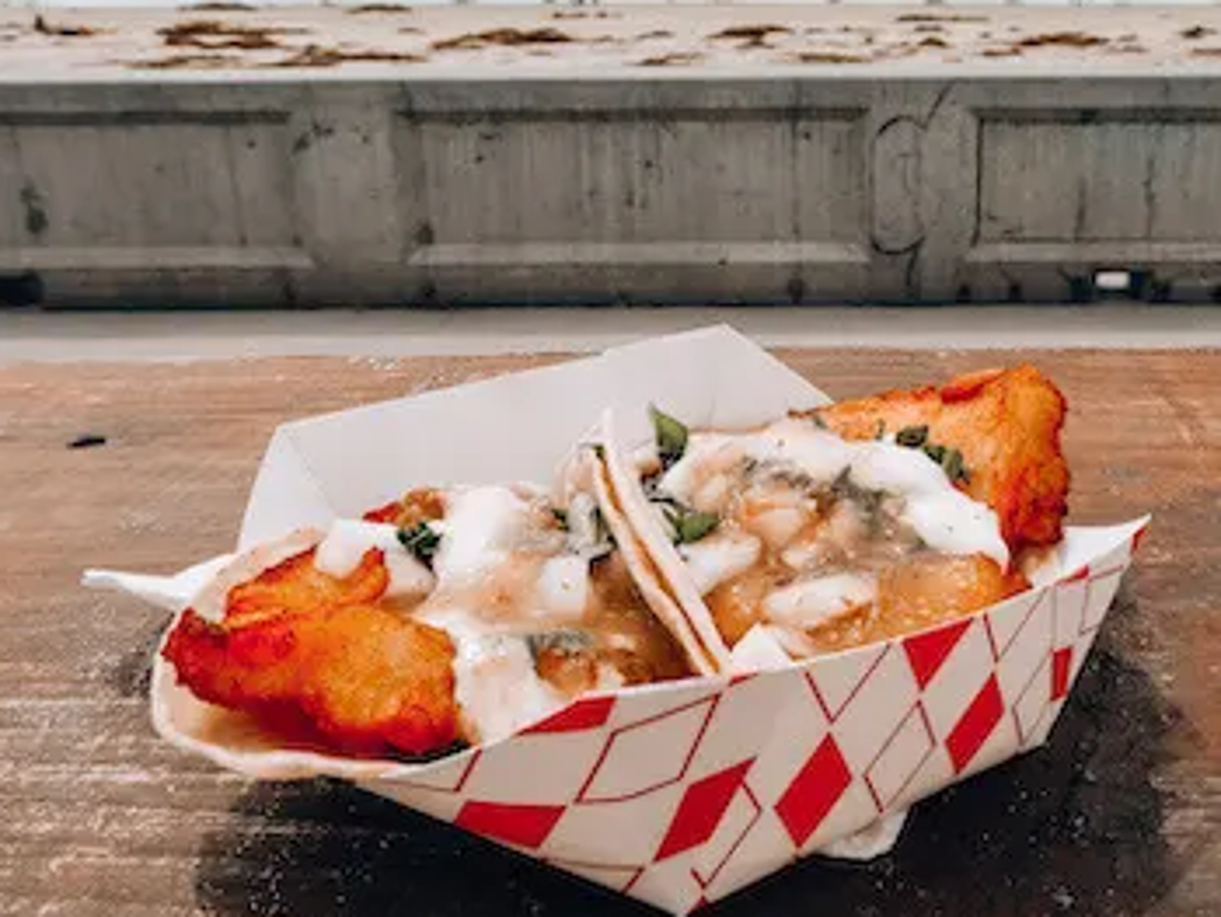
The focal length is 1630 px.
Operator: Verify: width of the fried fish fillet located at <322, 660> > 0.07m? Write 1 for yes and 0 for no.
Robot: 0
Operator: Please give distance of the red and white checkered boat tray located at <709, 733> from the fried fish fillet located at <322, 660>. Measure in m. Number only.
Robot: 0.068
